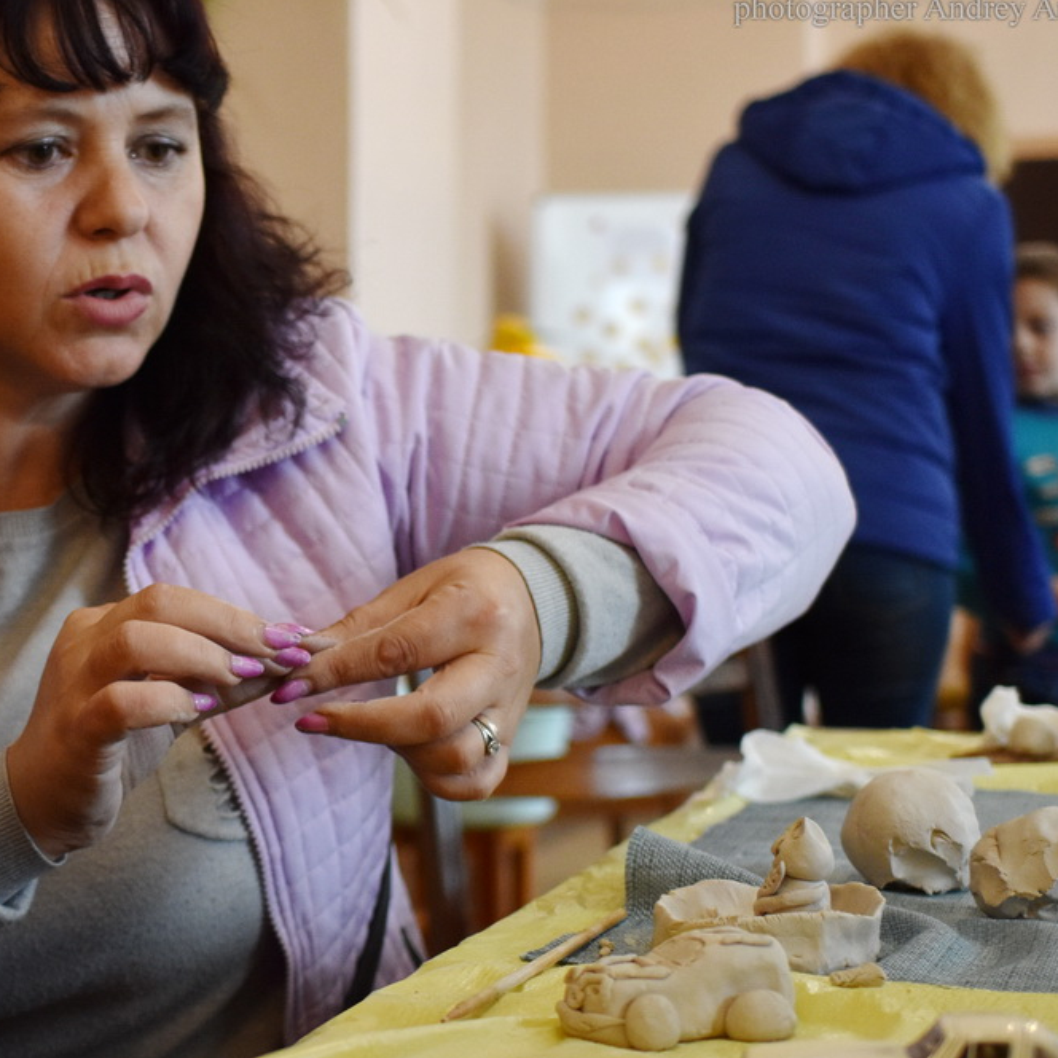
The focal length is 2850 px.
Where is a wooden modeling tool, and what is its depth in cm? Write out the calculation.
Position in the image: (534, 966)
Edge pixels: (445, 1022), (626, 910)
Apparent size = √((626 − 445)² + (1022 − 910)²) = 213 px
True size ≈ 7.1 cm
Distance = focal length × true size / apparent size = 2850 × 7.1 / 213 = 95.0 cm
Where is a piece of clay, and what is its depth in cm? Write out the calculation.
Position in the image: (682, 993)
Edge pixels: (556, 1007), (794, 980)
Apparent size = √((794 − 556)² + (1007 − 980)²) = 240 px
True size ≈ 7.5 cm
Distance = focal length × true size / apparent size = 2850 × 7.5 / 240 = 89.1 cm
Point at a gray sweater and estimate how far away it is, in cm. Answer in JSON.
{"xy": [121, 901], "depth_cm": 124.0}
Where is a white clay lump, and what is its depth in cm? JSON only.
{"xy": [1044, 867], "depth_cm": 103.0}
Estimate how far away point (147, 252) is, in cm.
127.5
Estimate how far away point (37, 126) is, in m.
1.26
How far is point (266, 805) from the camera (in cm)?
126.0
